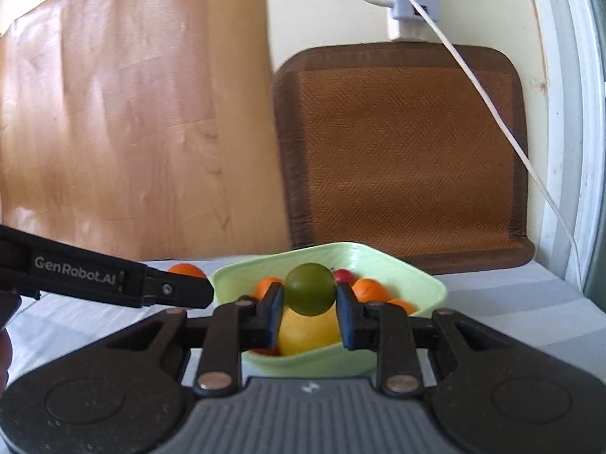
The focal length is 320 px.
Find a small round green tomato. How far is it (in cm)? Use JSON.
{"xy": [309, 284], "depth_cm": 13.9}
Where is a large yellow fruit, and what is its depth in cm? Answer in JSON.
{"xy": [300, 334], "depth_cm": 19.8}
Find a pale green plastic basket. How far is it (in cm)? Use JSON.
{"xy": [406, 282], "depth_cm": 27.8}
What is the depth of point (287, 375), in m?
0.180
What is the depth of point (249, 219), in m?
0.484
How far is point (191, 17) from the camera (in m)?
0.400
